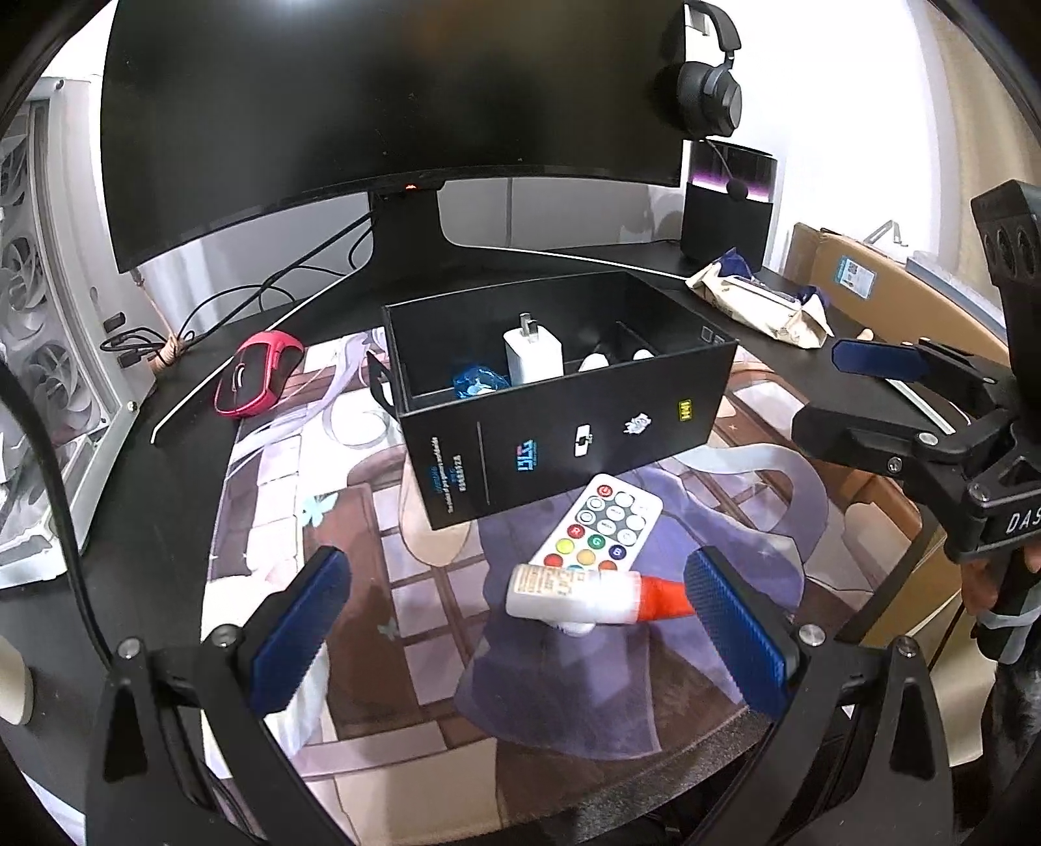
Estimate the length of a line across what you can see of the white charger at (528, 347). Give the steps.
Real span ≈ 3.2 cm
Edges: (506, 351), (559, 343)
Span in the image = √((559 − 506)² + (351 − 343)²) = 54 px
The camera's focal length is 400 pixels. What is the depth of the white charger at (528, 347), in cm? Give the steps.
Distance from the camera = focal length × real span / span in the image = 400 × 3.2 / 54 = 23.7 cm
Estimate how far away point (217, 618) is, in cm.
14.3
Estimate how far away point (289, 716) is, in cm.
11.4
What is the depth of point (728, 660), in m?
0.076
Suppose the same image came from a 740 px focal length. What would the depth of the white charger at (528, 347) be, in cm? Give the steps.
Distance from the camera = focal length × real span / span in the image = 740 × 3.2 / 54 = 43.9 cm
